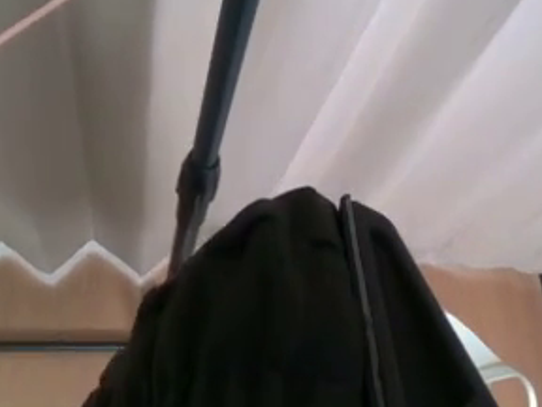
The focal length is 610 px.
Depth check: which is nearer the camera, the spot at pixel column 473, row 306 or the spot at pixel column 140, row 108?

the spot at pixel column 140, row 108

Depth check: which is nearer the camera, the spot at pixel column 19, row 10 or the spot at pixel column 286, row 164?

the spot at pixel column 19, row 10

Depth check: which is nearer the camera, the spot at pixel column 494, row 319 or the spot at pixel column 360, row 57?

the spot at pixel column 360, row 57

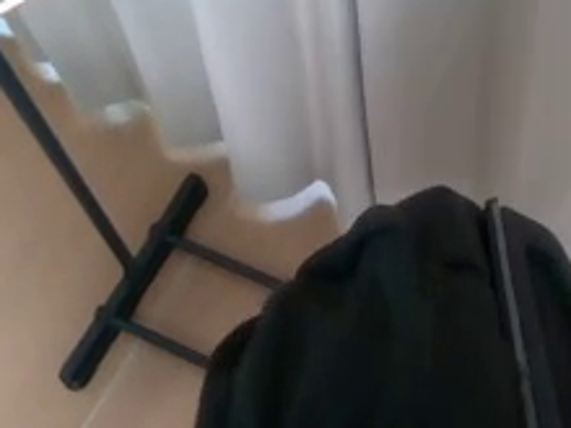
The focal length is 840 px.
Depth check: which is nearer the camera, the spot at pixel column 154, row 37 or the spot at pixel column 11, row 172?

the spot at pixel column 154, row 37

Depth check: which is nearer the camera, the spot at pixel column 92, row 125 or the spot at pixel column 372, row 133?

the spot at pixel column 372, row 133

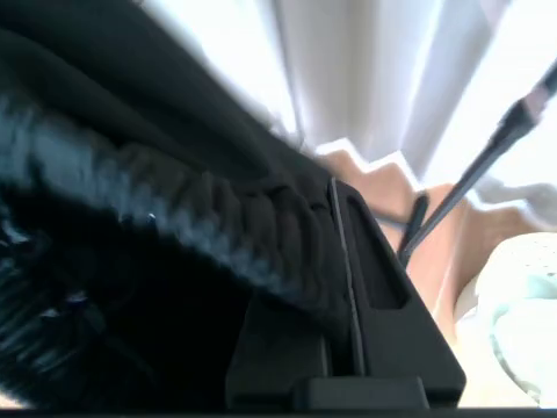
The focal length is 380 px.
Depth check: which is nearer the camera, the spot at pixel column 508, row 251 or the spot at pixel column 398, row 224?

the spot at pixel column 508, row 251

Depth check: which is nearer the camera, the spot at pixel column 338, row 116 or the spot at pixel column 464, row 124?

the spot at pixel column 464, row 124

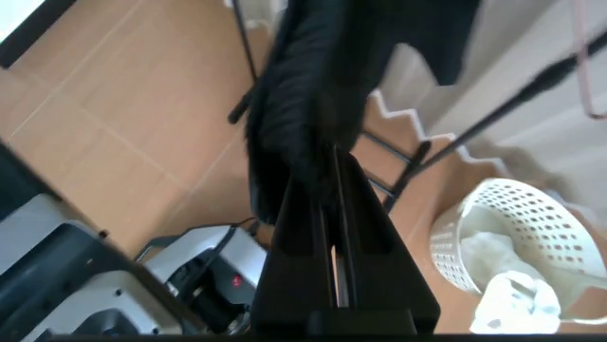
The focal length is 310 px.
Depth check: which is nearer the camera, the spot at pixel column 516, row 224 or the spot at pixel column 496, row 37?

the spot at pixel column 496, row 37

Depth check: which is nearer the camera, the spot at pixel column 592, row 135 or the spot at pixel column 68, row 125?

the spot at pixel column 592, row 135

